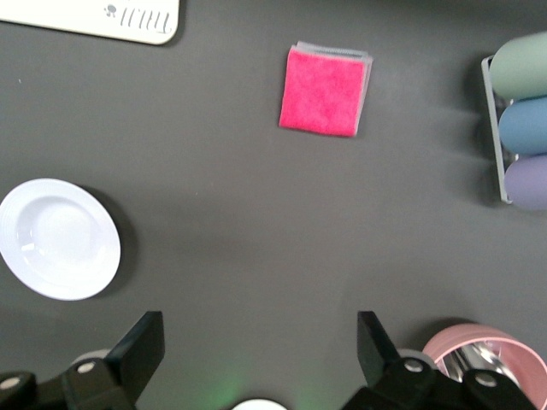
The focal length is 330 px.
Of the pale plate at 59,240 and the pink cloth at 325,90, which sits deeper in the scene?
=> the pale plate
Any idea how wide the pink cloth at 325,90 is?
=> 12.3 centimetres
